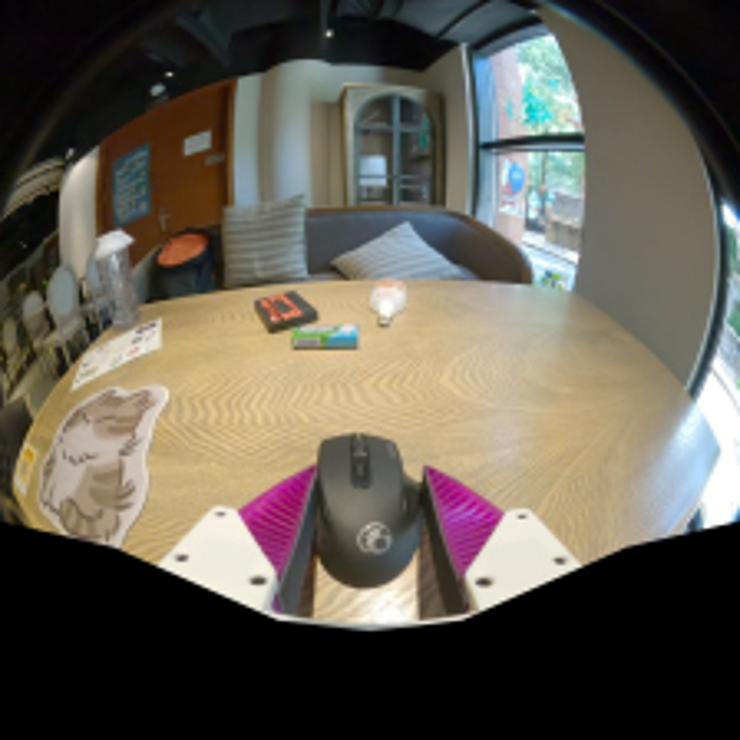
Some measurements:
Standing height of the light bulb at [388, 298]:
1in.
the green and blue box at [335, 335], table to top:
1in.
